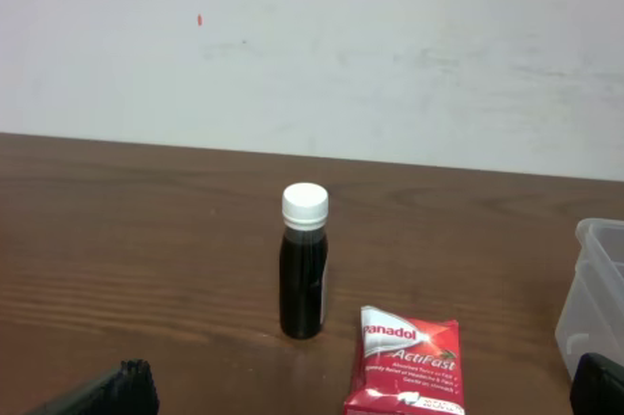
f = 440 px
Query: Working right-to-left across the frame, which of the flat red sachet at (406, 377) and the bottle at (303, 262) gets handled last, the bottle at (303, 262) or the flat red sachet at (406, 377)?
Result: the bottle
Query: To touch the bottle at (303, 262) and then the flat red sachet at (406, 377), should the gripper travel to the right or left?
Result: right
